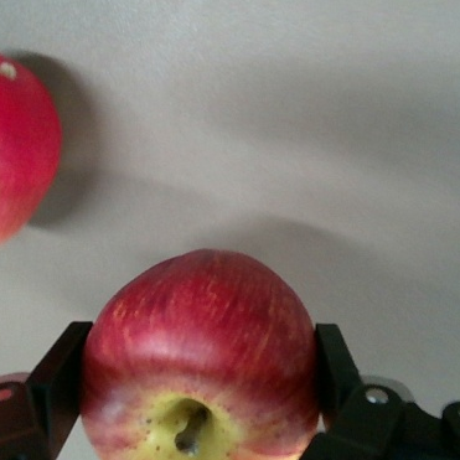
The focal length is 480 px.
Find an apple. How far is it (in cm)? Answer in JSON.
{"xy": [197, 376], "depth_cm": 11.9}
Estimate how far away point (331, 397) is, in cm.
12.6
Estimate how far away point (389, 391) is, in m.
0.112
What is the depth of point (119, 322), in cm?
13.1
